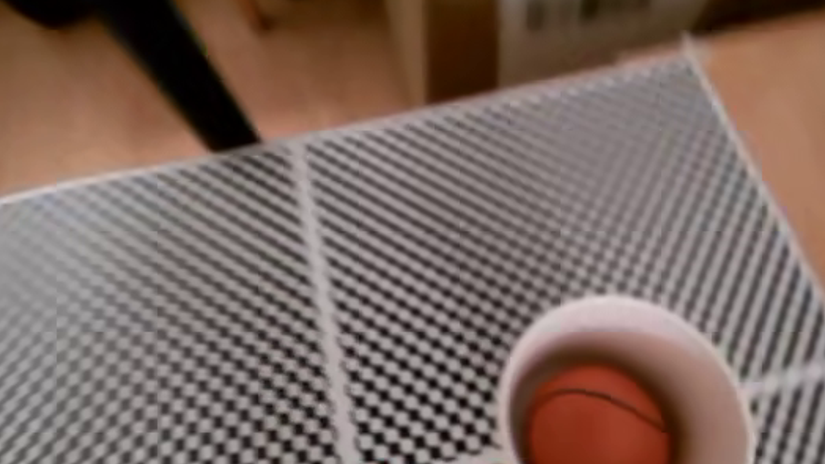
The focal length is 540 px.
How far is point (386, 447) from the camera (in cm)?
27.7
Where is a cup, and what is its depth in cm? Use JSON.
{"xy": [625, 332], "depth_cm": 22.6}
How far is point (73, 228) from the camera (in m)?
0.319
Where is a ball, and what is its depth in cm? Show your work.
Pixel: (597, 445)
Opposite edges: (525, 442), (671, 442)
Apparent size = 671 - 525 = 146 px
Real size ~ 6.0 cm
Distance = focal length * real size / apparent size = 540 * 6.0 / 146 = 22.2 cm
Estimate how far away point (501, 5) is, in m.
0.477
